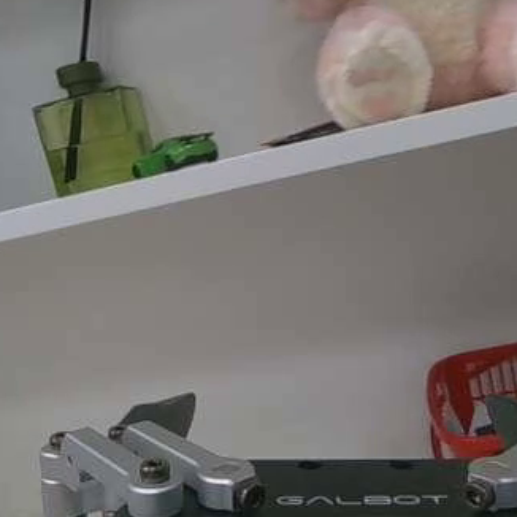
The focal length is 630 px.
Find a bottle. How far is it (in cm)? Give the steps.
Location: (94, 134)
Opposite edges: (40, 137), (143, 111)
Apparent size = √((143 - 40)² + (137 - 111)²) = 106 px
Actual size ≈ 9.5 cm
Depth = focal length · actual size / apparent size = 630 · 9.5 / 106 = 56.5 cm
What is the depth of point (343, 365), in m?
0.617
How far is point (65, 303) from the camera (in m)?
0.640
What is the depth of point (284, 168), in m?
0.350
